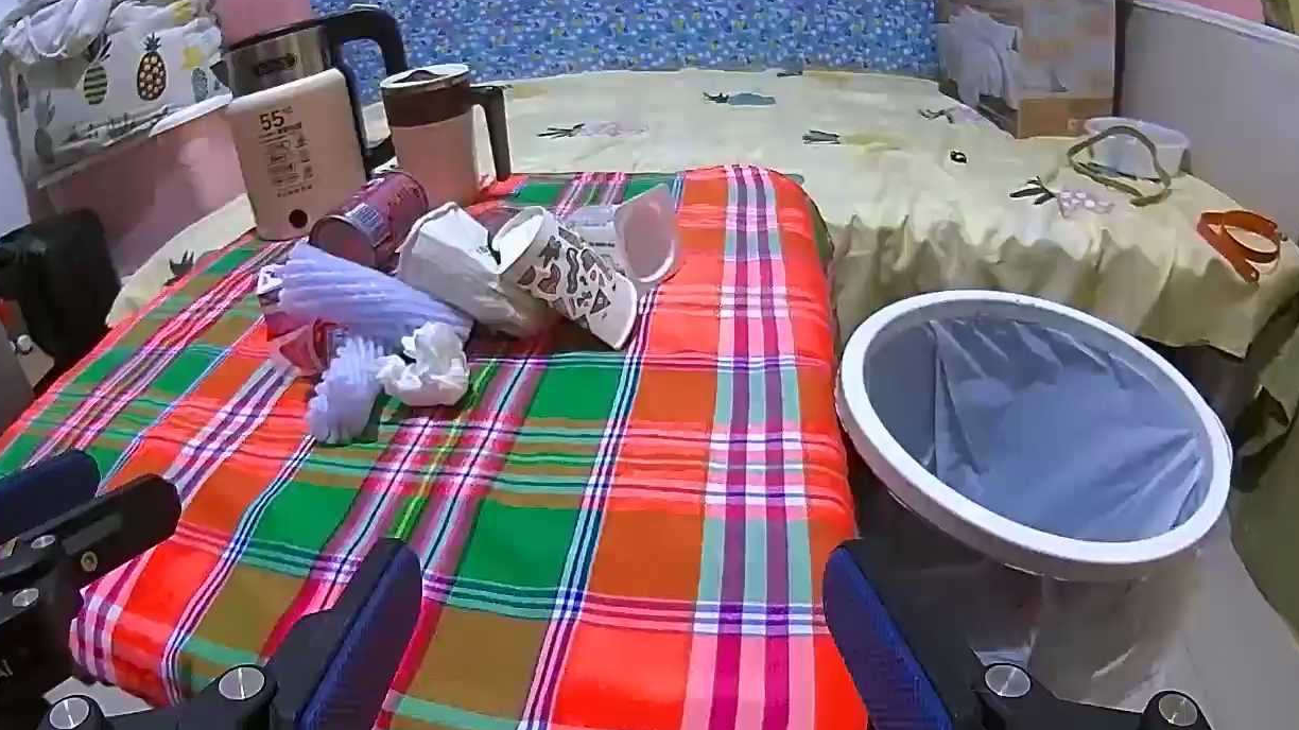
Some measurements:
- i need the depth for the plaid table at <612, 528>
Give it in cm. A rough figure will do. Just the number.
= 26
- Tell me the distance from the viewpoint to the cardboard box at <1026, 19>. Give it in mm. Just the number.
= 963
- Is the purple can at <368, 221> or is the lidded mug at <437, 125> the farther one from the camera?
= lidded mug
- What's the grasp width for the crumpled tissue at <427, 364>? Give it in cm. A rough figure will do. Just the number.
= 5
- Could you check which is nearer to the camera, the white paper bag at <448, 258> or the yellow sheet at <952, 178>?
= white paper bag
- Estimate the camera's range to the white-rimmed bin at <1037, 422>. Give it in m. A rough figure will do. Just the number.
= 0.40
